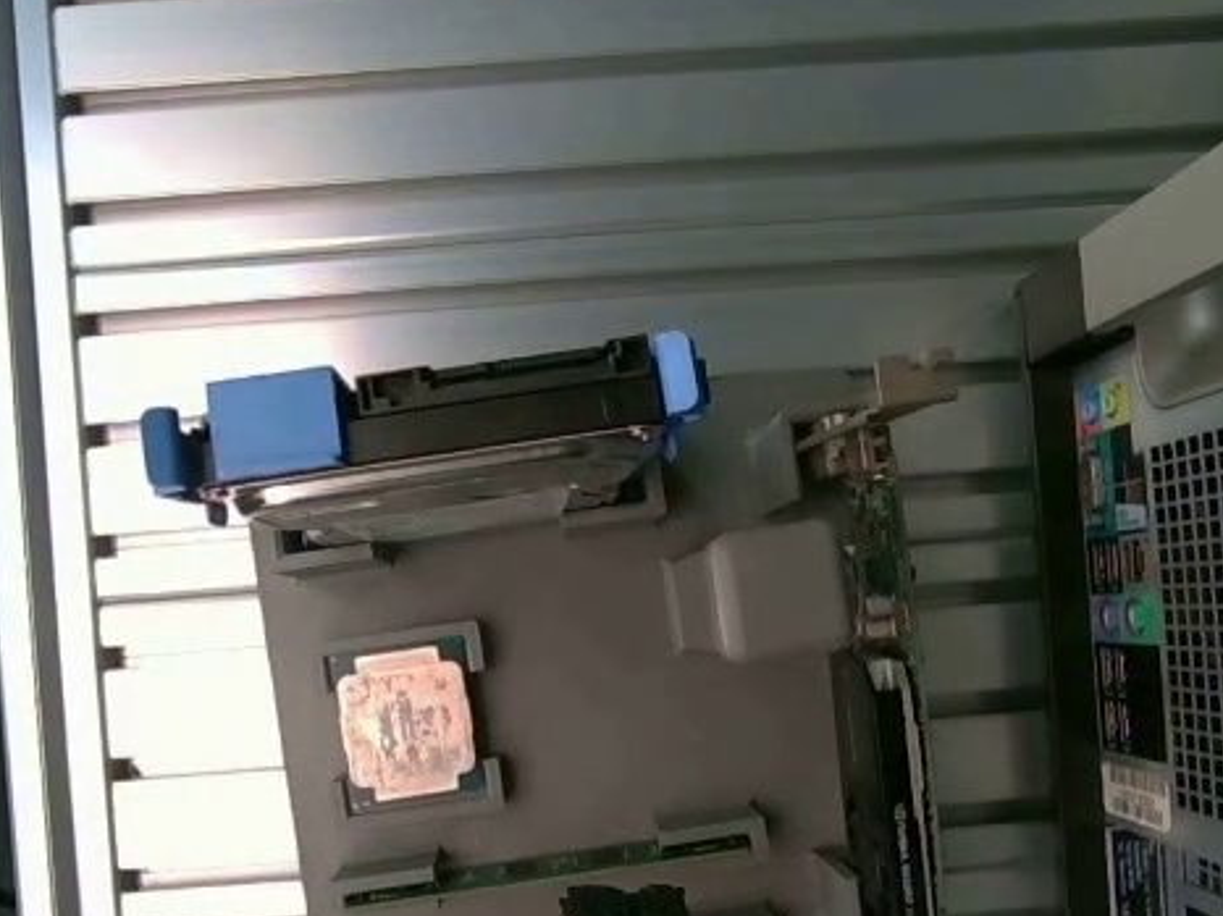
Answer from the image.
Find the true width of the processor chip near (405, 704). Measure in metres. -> ~0.043 metres
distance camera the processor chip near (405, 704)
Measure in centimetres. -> ~34.7 centimetres
